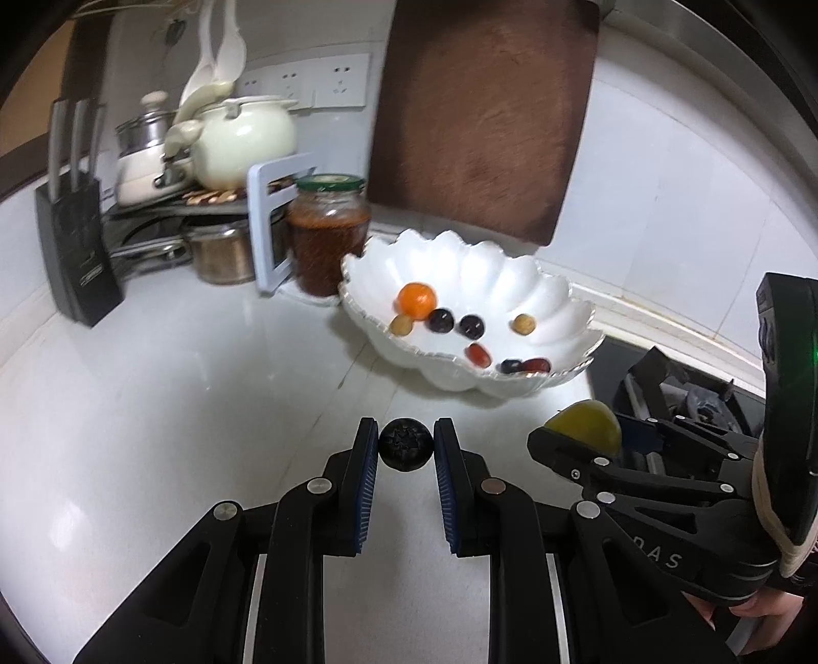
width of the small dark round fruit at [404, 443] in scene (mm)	22
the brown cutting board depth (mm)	276
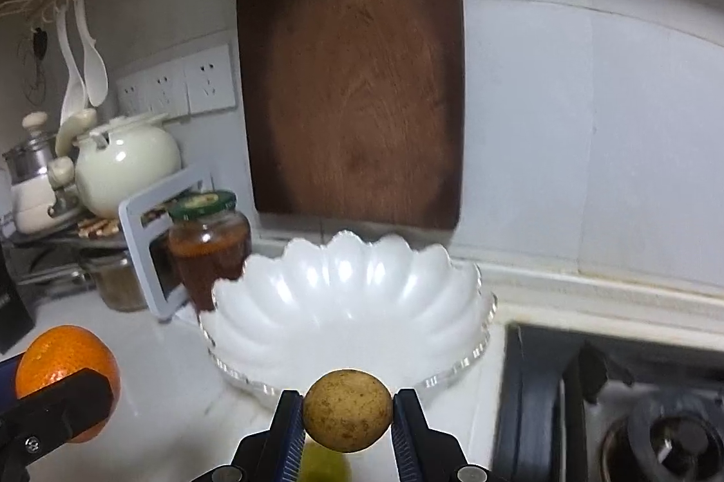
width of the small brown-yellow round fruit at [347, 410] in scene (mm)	26
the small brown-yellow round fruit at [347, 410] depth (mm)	108
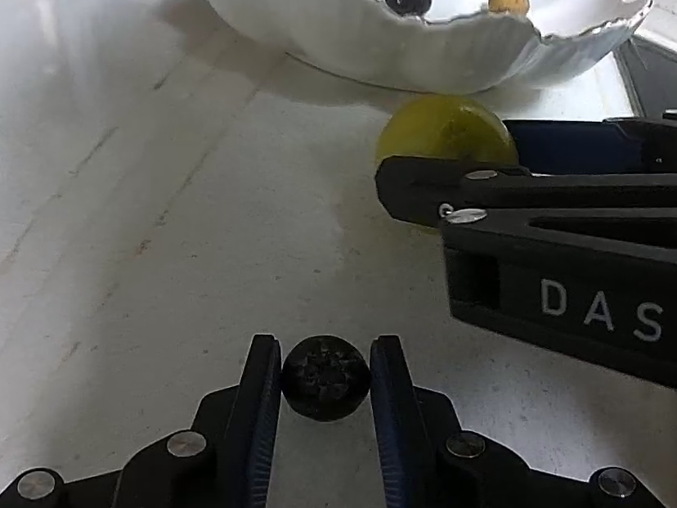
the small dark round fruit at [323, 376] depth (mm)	119
